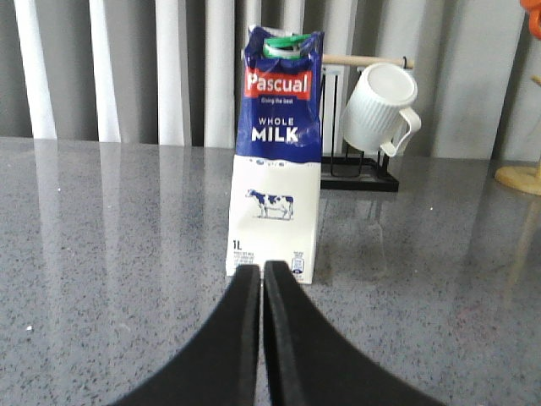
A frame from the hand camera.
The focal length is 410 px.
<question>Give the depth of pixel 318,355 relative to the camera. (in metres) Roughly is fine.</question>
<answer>0.07 m</answer>
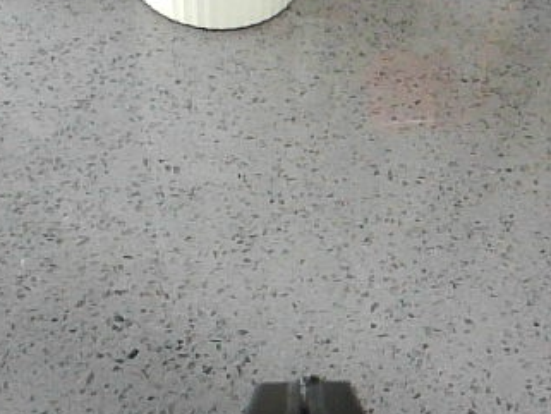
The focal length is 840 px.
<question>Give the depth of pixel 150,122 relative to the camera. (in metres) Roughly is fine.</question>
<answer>0.34 m</answer>
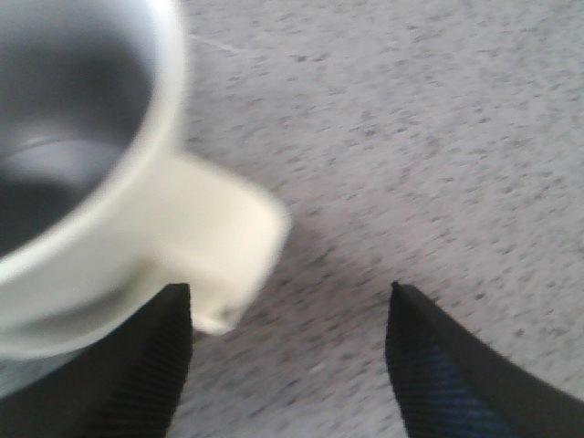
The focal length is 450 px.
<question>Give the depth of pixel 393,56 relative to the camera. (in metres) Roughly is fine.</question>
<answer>0.22 m</answer>
